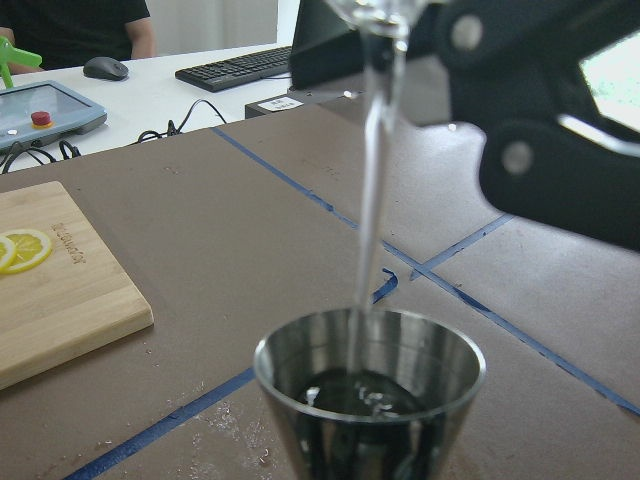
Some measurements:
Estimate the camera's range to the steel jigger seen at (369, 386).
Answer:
about 17.5 centimetres
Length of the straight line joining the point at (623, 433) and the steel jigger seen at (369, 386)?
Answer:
about 26.2 centimetres
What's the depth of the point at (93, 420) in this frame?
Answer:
about 30.0 centimetres
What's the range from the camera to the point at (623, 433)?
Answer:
about 32.8 centimetres
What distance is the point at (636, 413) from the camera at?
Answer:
about 34.2 centimetres
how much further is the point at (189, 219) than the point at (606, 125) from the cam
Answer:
about 41.3 centimetres
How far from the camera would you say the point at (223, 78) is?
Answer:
about 113.0 centimetres
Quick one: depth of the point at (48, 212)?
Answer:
about 44.9 centimetres
